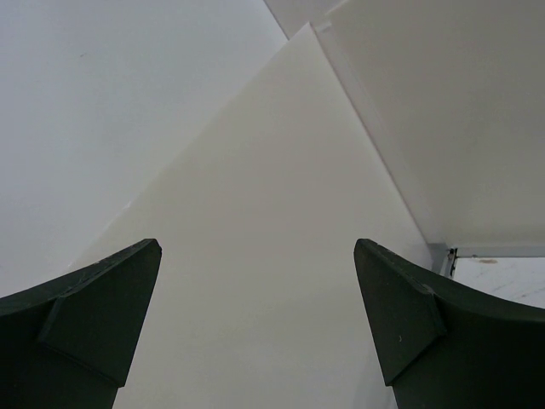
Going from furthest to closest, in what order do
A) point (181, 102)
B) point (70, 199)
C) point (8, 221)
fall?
point (181, 102)
point (70, 199)
point (8, 221)

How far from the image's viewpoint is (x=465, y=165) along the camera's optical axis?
0.586m

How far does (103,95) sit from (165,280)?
8.10 inches

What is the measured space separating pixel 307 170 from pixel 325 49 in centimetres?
21.9

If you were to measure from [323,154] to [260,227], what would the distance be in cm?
18.4

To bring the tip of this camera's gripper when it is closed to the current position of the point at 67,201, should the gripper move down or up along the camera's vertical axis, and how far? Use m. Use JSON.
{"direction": "up", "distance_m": 0.024}

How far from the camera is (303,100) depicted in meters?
0.516

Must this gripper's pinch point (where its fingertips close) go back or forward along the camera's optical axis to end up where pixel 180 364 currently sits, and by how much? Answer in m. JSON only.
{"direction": "forward", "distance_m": 0.185}

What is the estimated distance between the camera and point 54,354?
0.072 meters

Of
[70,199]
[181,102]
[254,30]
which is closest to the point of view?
[70,199]

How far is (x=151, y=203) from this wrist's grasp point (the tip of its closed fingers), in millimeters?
222

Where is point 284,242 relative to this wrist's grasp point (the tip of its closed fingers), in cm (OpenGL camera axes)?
(2.0, -2.9, -30.7)

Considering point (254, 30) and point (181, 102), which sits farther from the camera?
point (254, 30)

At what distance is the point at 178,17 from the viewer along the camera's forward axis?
418mm

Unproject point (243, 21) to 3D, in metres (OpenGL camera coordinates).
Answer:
(-0.047, 0.279, -0.492)

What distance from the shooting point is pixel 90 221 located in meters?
0.330

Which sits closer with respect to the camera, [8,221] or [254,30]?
[8,221]

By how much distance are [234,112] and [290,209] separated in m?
0.151

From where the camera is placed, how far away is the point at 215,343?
364 mm

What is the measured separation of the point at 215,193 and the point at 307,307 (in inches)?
8.49

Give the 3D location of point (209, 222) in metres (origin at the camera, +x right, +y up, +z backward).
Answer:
(-0.074, -0.015, -0.375)

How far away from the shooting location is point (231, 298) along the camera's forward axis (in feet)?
1.264

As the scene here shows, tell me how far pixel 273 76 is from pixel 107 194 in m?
0.279

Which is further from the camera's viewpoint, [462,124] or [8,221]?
[462,124]

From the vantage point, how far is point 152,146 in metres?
0.380

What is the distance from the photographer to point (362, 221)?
599 millimetres

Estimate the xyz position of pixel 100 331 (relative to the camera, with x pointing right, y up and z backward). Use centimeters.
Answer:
(-4.9, -3.4, -9.3)
